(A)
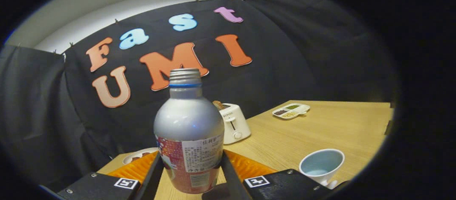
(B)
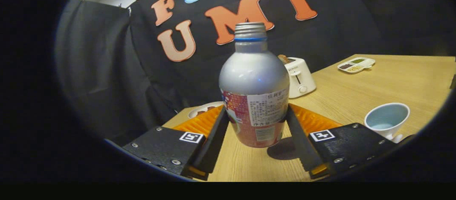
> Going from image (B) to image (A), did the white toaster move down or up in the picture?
down
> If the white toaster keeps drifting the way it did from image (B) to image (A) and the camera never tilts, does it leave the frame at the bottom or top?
bottom
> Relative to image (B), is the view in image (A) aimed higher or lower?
higher
